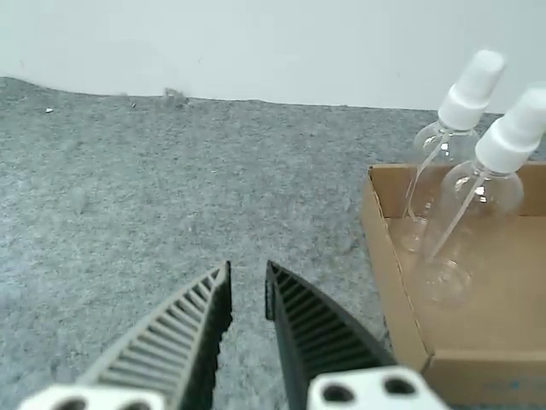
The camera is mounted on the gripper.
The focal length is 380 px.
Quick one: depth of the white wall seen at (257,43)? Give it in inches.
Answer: 17.5
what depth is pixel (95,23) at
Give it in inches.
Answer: 17.9
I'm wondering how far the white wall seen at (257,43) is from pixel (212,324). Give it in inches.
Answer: 15.9
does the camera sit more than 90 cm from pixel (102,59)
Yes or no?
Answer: No.
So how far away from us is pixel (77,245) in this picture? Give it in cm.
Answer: 31.4
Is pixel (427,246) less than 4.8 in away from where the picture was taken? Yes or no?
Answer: No.
